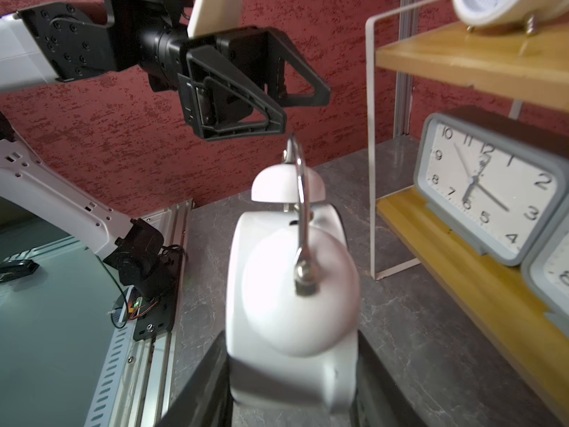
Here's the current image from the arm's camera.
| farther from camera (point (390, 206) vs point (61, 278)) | point (61, 278) |
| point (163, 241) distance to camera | 49cm |
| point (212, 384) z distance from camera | 7cm |
